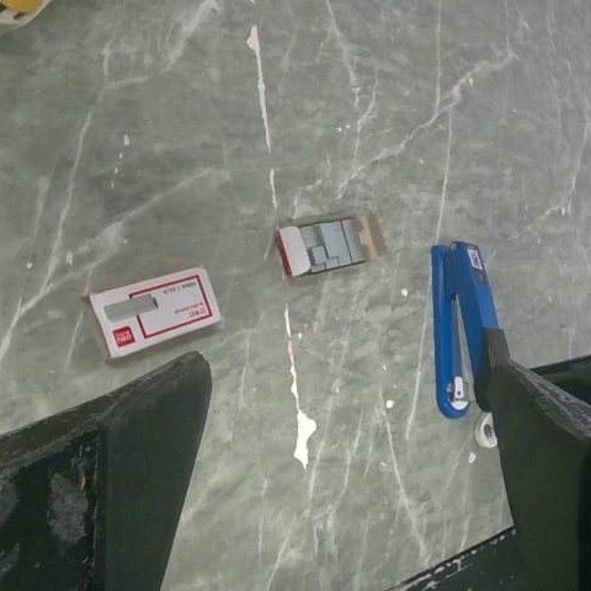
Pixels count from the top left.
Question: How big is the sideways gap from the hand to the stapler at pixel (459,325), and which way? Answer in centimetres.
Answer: Right: 8.3 cm

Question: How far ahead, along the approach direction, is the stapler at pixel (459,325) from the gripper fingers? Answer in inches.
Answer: 7.7 in

